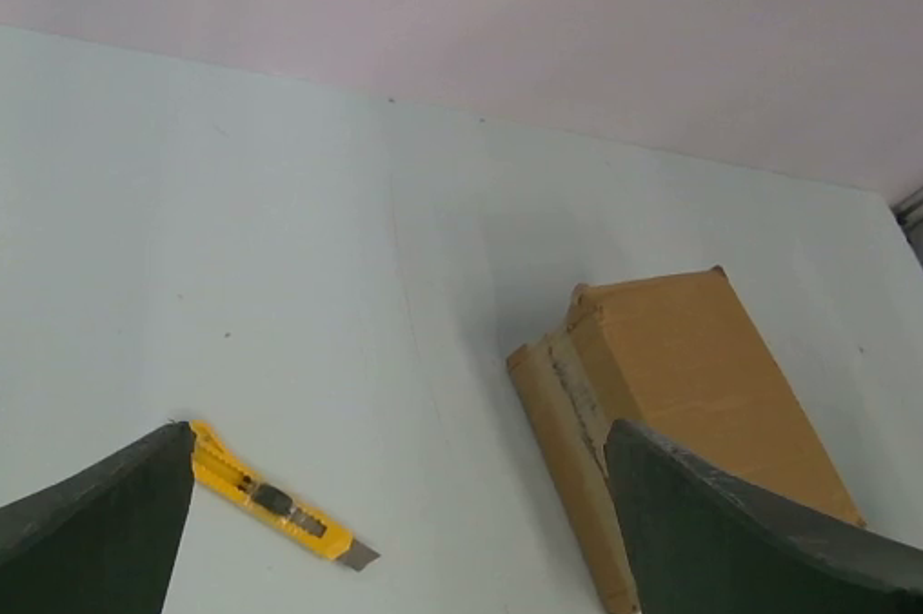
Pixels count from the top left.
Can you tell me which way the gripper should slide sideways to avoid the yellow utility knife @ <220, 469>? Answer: right
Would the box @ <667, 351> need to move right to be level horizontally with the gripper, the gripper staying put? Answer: nope
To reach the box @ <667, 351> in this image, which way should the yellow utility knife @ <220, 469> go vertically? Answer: up
